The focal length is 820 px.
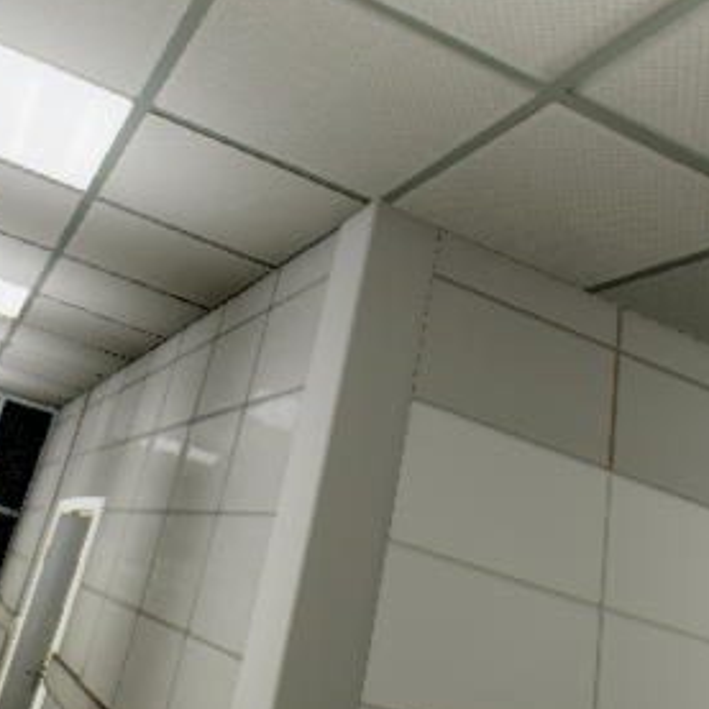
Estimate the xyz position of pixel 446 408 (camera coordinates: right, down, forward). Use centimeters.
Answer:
(32, 17, 321)

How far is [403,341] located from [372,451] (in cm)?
42

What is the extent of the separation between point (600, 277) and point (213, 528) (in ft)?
6.40

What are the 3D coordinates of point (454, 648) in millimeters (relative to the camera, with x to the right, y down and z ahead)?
(307, 956, 3056)

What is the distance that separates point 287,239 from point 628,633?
2016mm

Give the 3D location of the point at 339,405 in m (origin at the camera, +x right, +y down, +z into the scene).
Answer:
(-0.07, 0.16, 2.96)

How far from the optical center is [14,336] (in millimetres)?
6815

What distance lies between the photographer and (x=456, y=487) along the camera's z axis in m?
3.17

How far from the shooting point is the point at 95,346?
21.3 ft

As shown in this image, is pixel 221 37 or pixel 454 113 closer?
pixel 221 37

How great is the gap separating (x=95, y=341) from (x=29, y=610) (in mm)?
2419

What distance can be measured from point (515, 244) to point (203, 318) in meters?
2.43

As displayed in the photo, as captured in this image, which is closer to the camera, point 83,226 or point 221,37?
point 221,37

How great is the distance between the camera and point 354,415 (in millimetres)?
2982

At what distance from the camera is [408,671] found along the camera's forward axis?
117 inches

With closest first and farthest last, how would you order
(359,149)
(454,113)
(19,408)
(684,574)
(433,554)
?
(454,113), (359,149), (433,554), (684,574), (19,408)

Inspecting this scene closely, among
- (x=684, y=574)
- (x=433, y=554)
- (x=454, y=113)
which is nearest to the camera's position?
(x=454, y=113)

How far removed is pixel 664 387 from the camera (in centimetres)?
375

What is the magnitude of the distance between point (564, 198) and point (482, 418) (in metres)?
0.89

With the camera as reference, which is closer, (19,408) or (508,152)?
(508,152)

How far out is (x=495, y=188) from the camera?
2922 mm

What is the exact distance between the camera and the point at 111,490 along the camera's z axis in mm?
5859

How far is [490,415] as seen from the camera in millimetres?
3295
